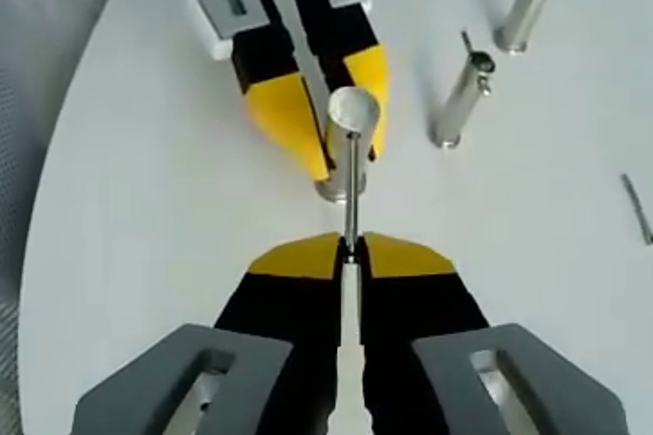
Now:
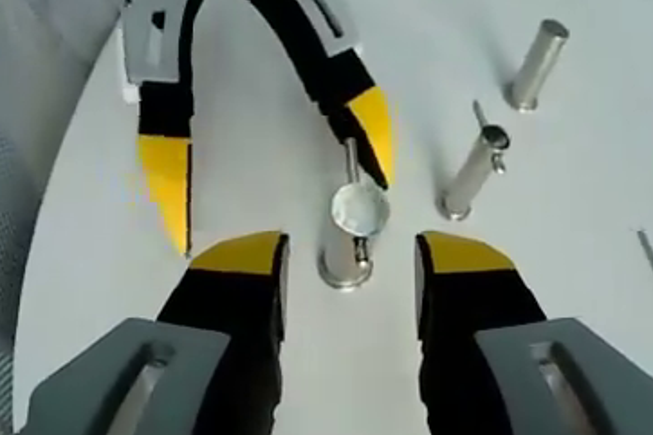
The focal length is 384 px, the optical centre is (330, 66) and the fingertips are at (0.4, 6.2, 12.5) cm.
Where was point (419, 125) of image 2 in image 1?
[413, 57]
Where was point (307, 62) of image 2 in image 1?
[312, 11]
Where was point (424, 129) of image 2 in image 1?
[418, 59]
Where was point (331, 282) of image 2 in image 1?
[327, 196]
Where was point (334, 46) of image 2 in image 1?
out of view
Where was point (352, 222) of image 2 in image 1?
[346, 118]
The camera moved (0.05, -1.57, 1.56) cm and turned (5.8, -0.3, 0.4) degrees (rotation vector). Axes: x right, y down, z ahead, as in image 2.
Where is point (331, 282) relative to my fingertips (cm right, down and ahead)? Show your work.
Same point in image 1: (327, 196)
Lens distortion: too large to triangulate
Estimated depth ≈ 15.4 cm
Right of the camera ≈ 0.0 cm
Down from the camera ≈ 9.7 cm
From the fingertips = (right, down, depth) - fingertips = (0.0, 9.7, 15.4) - (0.4, 6.2, 12.5) = (-0.4, 3.5, 2.9) cm
Would the fingertips close on that exact spot? no
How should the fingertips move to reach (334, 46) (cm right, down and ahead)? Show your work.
Same point in image 1: out of view, so can't triangulate
Estimated depth ≈ 18.2 cm
Right of the camera = (x - centre x) × depth / focal length = (334 - 330) × 18.2 / 384 = 0.2 cm
Down from the camera = (y - centre y) × depth / focal length = (46 - 66) × 18.2 / 384 = -0.9 cm
From the fingertips = (right, down, depth) - fingertips = (0.2, -0.9, 18.2) - (0.4, 6.2, 12.5) = (-0.2, -7.1, 5.7) cm
Would the fingertips close on that exact spot? no
